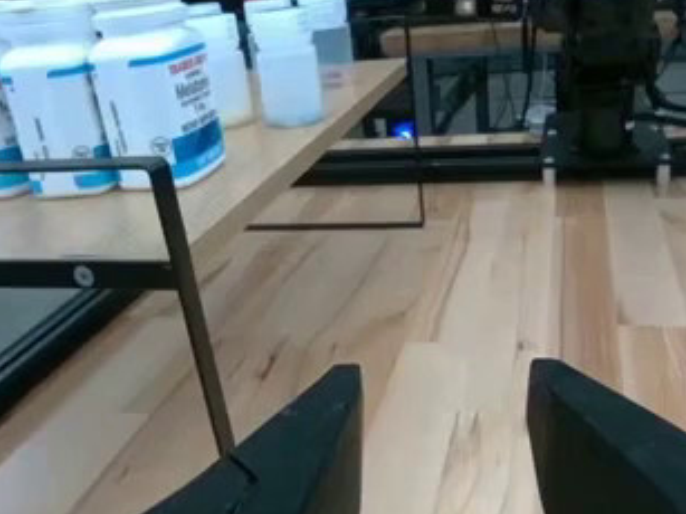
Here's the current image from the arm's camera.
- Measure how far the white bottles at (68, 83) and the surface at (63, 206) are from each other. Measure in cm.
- 5.0 centimeters
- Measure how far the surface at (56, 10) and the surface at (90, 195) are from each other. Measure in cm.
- 7.5 centimeters
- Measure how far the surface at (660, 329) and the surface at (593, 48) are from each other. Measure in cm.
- 30.4 centimeters
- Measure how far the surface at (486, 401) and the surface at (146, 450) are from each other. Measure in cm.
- 18.6 centimeters
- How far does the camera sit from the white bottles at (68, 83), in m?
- 0.293 meters
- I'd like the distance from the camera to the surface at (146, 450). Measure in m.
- 0.393 meters
